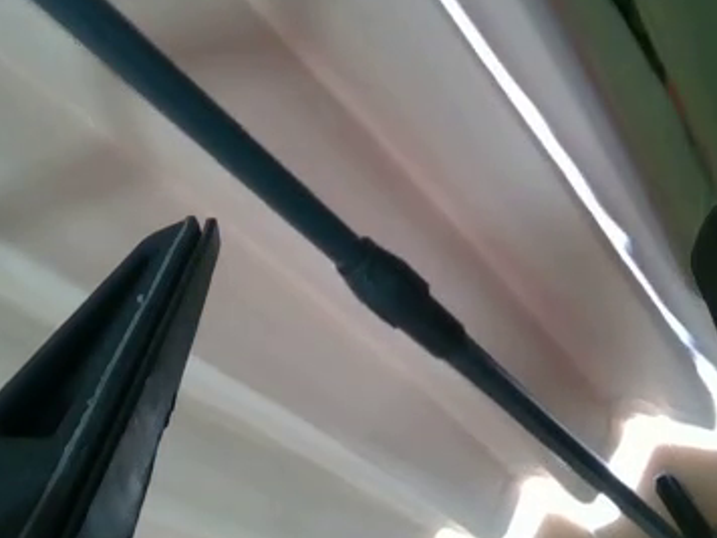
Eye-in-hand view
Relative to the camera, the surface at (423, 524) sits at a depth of one hundred ten centimetres.
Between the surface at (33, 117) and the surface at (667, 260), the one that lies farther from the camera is the surface at (667, 260).
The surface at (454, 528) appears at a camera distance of one hundred eight centimetres.
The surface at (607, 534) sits one hundred three centimetres from the camera.
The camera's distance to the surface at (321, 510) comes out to ninety-seven centimetres.
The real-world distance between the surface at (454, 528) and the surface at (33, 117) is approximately eighty-nine centimetres.
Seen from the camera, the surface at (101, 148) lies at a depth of fifty-six centimetres.
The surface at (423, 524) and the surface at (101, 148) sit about eighty-two centimetres from each other.
